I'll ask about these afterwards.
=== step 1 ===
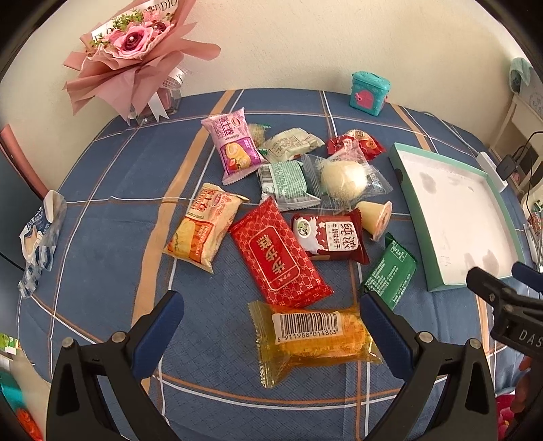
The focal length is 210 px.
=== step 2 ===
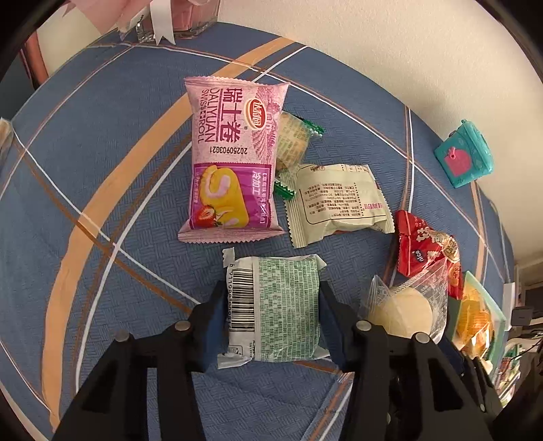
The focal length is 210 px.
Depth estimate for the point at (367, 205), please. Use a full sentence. From the viewpoint of this photo, the point at (367, 205) is 14cm away.
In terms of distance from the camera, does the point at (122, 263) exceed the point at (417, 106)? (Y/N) N
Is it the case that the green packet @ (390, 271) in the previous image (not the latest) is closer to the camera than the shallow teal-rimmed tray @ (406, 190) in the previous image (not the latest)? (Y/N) Y
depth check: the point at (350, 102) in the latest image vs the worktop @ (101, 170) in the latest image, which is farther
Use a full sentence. Between the point at (350, 102) in the latest image and the worktop @ (101, 170) in the latest image, the greater distance from the camera belongs to the point at (350, 102) in the latest image.
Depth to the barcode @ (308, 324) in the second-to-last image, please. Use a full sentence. The distance between the lens and the barcode @ (308, 324) in the second-to-last image is 14cm.
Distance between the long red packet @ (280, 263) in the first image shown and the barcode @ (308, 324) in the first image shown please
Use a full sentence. The segment joining the long red packet @ (280, 263) in the first image shown and the barcode @ (308, 324) in the first image shown has a length of 6cm.
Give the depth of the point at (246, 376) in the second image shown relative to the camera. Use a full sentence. The point at (246, 376) in the second image shown is at a depth of 11cm.
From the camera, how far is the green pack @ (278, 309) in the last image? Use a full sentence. The green pack @ (278, 309) in the last image sits 10cm from the camera.
